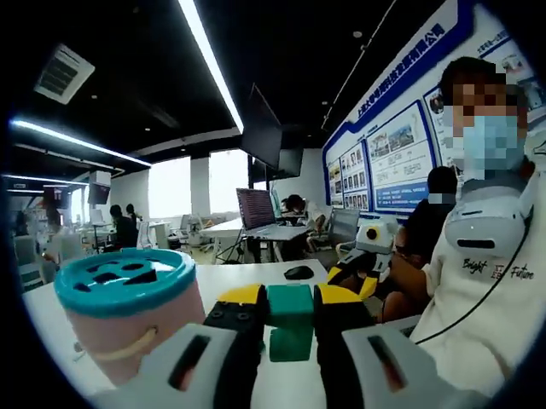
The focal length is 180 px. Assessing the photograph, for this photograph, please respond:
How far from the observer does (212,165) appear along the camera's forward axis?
467.5cm

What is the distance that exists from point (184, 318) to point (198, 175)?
204.70 inches

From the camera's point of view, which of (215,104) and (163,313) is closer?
(163,313)

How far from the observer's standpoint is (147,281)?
0.133 metres

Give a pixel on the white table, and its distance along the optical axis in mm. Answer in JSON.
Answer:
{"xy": [255, 277], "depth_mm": 605}

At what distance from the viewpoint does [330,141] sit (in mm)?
3883

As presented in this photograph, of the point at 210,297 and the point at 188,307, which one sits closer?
the point at 188,307

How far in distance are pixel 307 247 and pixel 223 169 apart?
359.1 cm

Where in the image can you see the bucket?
[128, 311]

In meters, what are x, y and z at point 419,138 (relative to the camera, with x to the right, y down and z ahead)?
(1.230, -0.625, 1.215)

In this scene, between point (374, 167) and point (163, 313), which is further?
point (374, 167)

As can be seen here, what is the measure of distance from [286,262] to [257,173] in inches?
48.81

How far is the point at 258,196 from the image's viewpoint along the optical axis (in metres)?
1.058

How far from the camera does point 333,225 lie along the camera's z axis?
2147 millimetres

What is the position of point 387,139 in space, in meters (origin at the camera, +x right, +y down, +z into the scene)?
(1.196, -0.786, 1.741)

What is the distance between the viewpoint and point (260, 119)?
87.1 centimetres

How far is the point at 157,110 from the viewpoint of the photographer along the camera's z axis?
89.88 inches

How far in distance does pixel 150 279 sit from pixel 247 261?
2904mm

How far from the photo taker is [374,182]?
7.167ft
